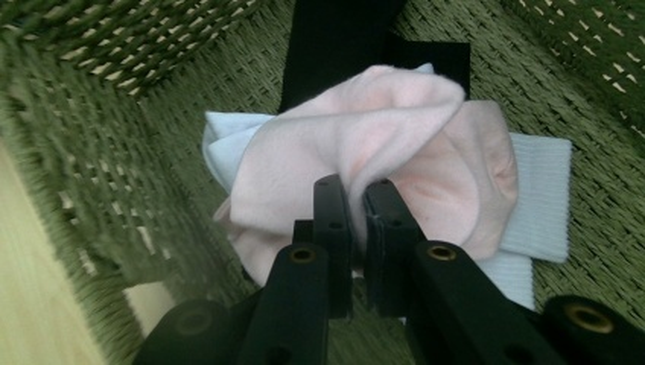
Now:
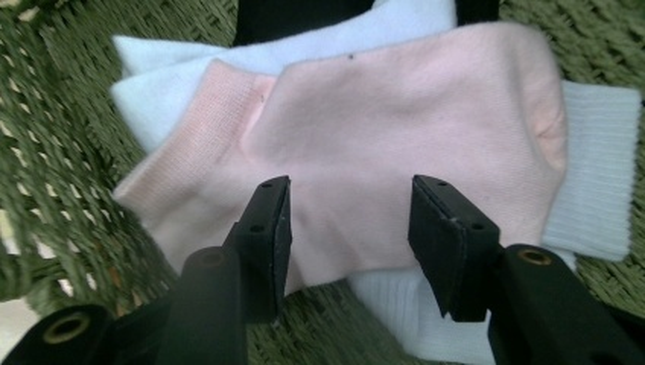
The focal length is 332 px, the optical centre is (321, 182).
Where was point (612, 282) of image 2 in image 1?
[563, 280]
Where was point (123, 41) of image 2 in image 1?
[213, 115]
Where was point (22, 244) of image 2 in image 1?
[155, 248]
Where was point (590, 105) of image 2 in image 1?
[537, 151]
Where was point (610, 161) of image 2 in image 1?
[551, 191]
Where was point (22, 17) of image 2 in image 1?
[130, 93]
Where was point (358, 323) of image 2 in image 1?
[374, 313]
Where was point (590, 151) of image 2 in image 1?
[537, 183]
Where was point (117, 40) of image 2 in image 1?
[208, 114]
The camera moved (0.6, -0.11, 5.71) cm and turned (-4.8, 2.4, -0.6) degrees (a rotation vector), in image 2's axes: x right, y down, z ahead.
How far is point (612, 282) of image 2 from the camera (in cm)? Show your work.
Match in image 1: (563, 280)
Lens distortion: small
With the camera's turn undone = (563, 280) rotated by (4.8, -2.4, 0.6) degrees = (537, 250)
Parallax in x = 537 - 612 = -75 px
Pixels from centre = 537 - 321 = 216 px
Depth = (focal length * move right - pixels from centre * move ahead) / parallax = (332 * 0.6 - 216 * 5.71) / (-75) = (199.2 - 1233.36) / (-75) = -1034.16 / (-75) = 13.8 cm
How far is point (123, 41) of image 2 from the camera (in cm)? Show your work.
Match in image 1: (213, 115)
Lens distortion: small
With the camera's turn undone = (213, 115) rotated by (4.8, -2.4, 0.6) degrees = (196, 83)
Parallax in x = 196 - 123 = 73 px
Pixels from centre = 196 - 321 = -125 px
Depth = (focal length * move right - pixels from centre * move ahead) / parallax = (332 * 0.6 - (-125) * 5.71) / 73 = (199.2 - (-713.75)) / 73 = 912.95 / 73 = 12.5 cm
